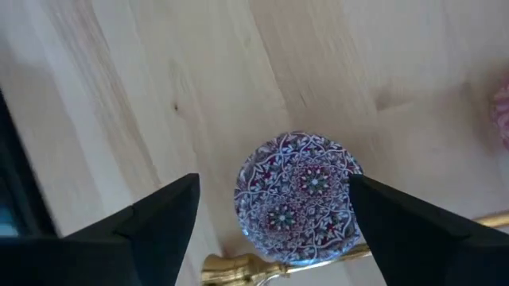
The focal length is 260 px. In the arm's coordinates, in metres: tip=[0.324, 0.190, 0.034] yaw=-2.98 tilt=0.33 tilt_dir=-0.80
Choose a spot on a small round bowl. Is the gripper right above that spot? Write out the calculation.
Small round bowl: pixel (301, 195)
Where the gripper would land: (280, 181)
Offset right in the image: about 0.010 m
Offset up in the image: about -0.007 m
Image right, in the arm's axes = (cos(yaw), sin(yaw)) = (cos(-2.98), sin(-2.98)) = (-0.987, -0.161)
Image up, in the arm's axes = (-sin(yaw), cos(yaw)) = (0.161, -0.987)
Move = offset right * image right + offset up * image up = 0.010 * (-0.987, -0.161) + (-0.007) * (0.161, -0.987) = (-0.011, 0.005) m
Goal = tip + move = (0.324, 0.190) + (-0.011, 0.005) = (0.313, 0.195) m
Distance to move = sqrt((-0.011)^2 + 0.005^2) = 0.012 m
Lined up (within 0.02 m)? 0.012 < 0.02, so yes
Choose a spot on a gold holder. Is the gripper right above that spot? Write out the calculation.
Gold holder: pixel (262, 266)
Where the gripper would land: (280, 181)
Offset right in the image: about -0.011 m
Offset up in the image: about -0.053 m
Image right, in the arm's axes = (cos(yaw), sin(yaw)) = (cos(-2.98), sin(-2.98)) = (-0.987, -0.161)
Image up, in the arm's axes = (-sin(yaw), cos(yaw)) = (0.161, -0.987)
Move = offset right * image right + offset up * image up = -0.011 * (-0.987, -0.161) + (-0.053) * (0.161, -0.987) = (0.002, 0.054) m
Goal = tip + move = (0.324, 0.190) + (0.002, 0.054) = (0.326, 0.244) m
Distance to move = sqrt(0.002^2 + 0.054^2) = 0.054 m
Lined up (within 0.02 m)? 0.054 >= 0.02, so no
